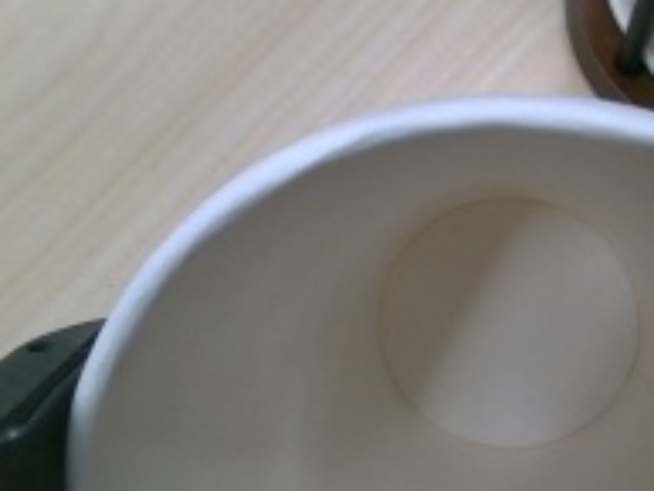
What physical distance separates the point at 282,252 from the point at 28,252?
150mm

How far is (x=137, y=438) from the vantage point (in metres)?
0.079

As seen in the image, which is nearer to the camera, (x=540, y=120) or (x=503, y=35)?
(x=540, y=120)

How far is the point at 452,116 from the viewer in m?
0.061

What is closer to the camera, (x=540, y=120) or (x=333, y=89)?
(x=540, y=120)

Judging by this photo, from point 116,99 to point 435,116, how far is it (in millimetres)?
176

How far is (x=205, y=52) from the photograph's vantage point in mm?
222

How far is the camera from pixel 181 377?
3.20 inches

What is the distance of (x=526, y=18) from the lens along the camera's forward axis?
0.213 meters

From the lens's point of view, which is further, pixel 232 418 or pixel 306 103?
pixel 306 103

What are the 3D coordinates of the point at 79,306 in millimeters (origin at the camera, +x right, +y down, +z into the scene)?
(-67, 17, 205)

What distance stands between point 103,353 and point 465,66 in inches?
6.50

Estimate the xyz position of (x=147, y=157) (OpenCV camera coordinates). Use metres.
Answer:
(-0.050, -0.024, 0.215)

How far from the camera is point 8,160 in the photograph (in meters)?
0.219

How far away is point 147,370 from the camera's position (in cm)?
7.6

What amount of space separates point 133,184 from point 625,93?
136 mm

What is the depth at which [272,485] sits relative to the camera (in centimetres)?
9.7
